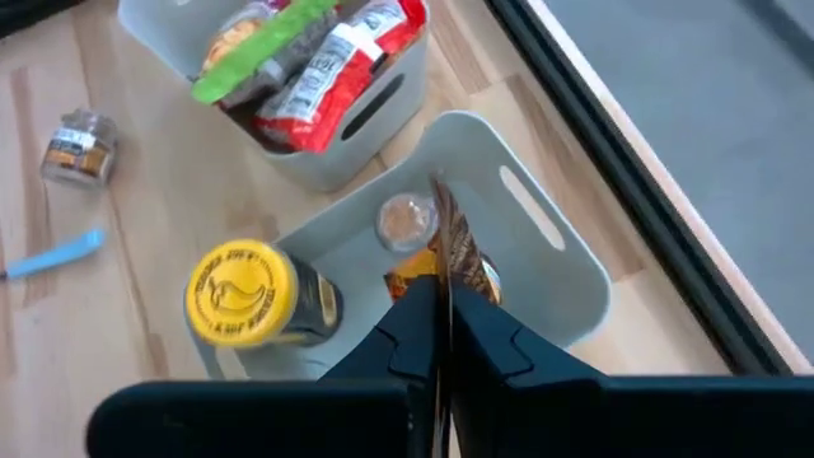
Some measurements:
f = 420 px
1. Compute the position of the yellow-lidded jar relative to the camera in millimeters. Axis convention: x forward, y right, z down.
(185, -72, 31)
